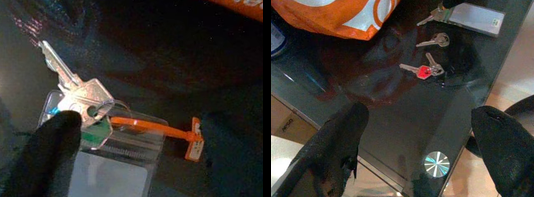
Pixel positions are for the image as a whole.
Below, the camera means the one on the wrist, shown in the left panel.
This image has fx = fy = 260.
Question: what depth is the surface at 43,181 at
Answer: 6.3 centimetres

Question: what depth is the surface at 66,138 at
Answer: 8.1 centimetres

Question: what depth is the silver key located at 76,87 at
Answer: 12.7 centimetres

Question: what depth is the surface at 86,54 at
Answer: 14.0 centimetres

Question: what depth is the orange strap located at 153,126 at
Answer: 13.0 centimetres

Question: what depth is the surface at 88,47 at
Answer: 14.0 centimetres

